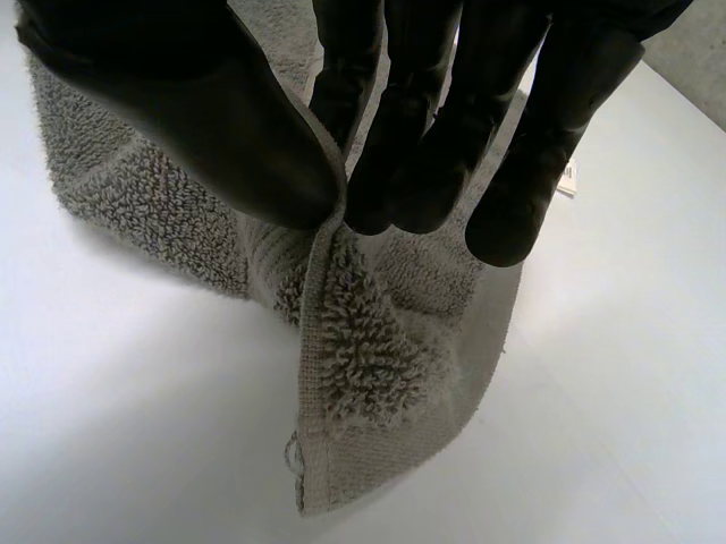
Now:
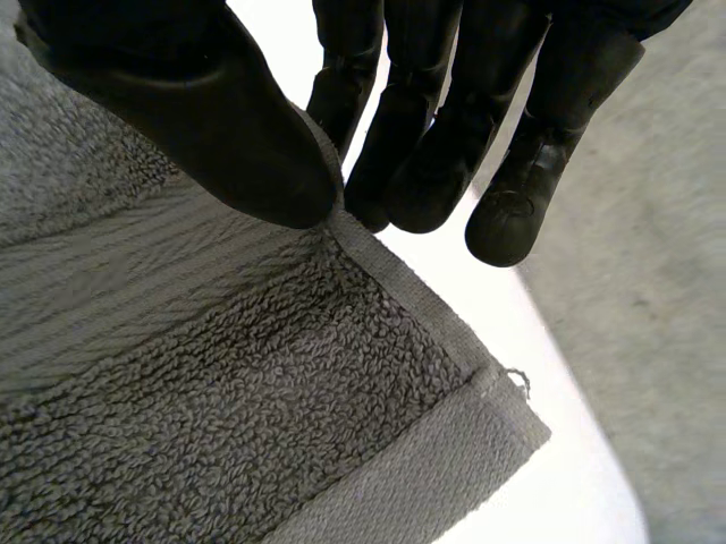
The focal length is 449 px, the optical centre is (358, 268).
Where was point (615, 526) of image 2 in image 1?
out of view
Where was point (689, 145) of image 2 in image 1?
out of view
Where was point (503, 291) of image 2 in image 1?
out of view
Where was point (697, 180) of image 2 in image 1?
out of view
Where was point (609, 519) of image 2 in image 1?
out of view
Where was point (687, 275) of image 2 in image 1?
out of view
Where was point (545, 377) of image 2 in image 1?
out of view
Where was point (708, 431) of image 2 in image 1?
out of view
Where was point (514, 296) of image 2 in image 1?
out of view
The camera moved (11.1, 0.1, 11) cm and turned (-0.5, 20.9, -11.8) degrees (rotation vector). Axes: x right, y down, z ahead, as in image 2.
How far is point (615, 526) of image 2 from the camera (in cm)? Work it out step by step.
In image 1: out of view, so can't triangulate
Depth by eye ~ 44.3 cm
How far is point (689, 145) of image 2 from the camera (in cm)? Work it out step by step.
In image 1: out of view, so can't triangulate
Depth by eye ~ 44.9 cm
